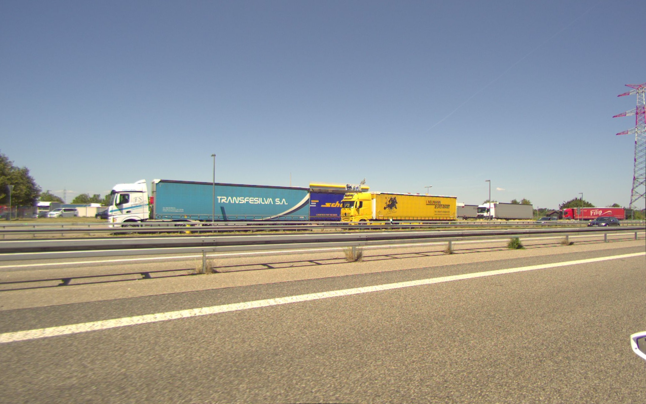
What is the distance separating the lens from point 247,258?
9.08m

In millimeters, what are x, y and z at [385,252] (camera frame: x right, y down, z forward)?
(1898, 1476, 10580)

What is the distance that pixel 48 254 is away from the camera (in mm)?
5547

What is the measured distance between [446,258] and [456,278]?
2.51 m

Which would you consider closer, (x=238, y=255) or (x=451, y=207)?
(x=238, y=255)

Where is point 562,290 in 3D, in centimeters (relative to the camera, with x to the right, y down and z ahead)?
(434, 150, 607)

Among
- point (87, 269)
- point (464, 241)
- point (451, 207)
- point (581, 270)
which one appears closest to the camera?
point (87, 269)

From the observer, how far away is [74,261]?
832 cm

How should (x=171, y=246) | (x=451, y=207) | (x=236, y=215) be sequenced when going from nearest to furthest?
(x=171, y=246), (x=236, y=215), (x=451, y=207)

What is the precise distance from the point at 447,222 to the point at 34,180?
61897 millimetres

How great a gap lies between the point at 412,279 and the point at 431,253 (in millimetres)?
4067

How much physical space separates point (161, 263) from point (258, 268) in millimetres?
2438

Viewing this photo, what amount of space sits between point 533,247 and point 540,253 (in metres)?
2.24

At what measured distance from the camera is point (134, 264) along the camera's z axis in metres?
7.85

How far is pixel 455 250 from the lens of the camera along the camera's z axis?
11191 mm

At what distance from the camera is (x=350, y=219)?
31524mm

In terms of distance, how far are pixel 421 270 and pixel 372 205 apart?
29.0 metres

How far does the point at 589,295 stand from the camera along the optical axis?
5.78 metres

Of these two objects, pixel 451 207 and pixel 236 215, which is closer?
pixel 236 215

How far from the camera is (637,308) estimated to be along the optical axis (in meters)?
5.06

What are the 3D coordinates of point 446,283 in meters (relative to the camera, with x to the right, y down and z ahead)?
(2.32, 1.45, 6.36)

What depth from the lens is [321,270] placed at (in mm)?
7302

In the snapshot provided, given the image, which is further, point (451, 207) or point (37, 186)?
point (37, 186)
